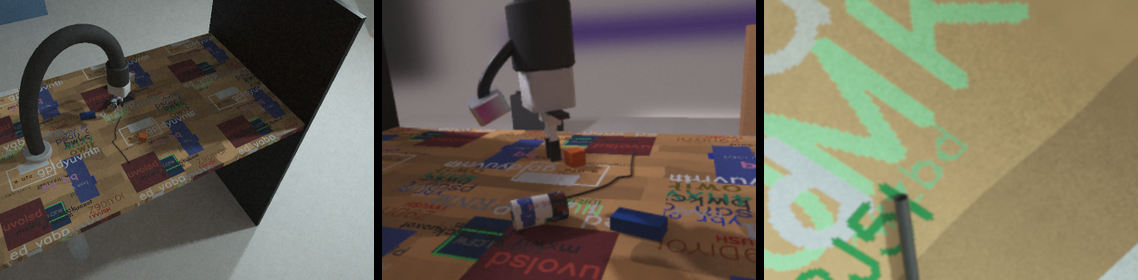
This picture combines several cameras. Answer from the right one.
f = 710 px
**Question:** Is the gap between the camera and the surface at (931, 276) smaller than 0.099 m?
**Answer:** no

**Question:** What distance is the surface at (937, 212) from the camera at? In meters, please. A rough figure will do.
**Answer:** It's roughly 0.15 m from the lens.

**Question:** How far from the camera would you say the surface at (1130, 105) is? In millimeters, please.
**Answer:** The depth is 142 mm.

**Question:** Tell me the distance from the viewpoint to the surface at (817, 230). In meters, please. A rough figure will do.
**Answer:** Its depth is about 0.14 m.

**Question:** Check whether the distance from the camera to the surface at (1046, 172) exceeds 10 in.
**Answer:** no

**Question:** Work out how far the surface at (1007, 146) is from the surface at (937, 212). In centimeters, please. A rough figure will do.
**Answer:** Roughly 2 cm.

